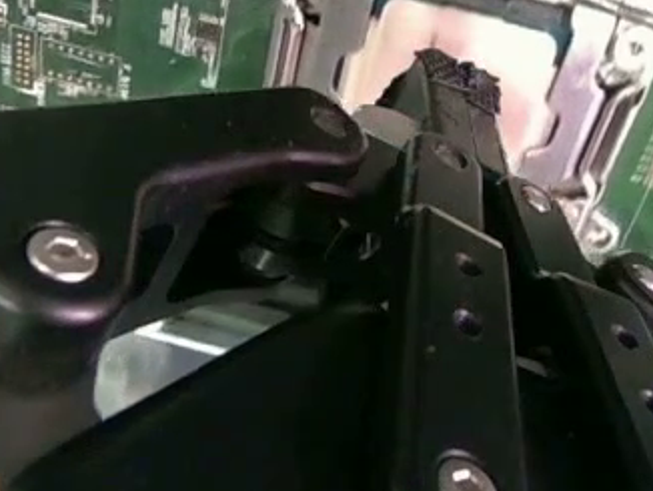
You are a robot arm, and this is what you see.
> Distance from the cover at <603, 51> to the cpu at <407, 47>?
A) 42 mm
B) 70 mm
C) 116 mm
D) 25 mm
A) 42 mm
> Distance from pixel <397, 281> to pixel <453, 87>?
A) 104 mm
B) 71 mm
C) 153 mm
B) 71 mm
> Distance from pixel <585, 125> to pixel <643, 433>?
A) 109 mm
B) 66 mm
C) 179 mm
A) 109 mm
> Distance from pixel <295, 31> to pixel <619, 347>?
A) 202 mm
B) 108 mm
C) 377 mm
B) 108 mm
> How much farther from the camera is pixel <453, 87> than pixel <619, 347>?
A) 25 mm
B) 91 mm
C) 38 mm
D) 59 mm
D) 59 mm
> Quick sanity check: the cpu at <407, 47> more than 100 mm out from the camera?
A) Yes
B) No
A) Yes
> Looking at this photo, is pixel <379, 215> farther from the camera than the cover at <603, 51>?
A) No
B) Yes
A) No
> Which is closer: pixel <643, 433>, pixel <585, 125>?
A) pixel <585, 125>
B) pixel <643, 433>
B) pixel <643, 433>
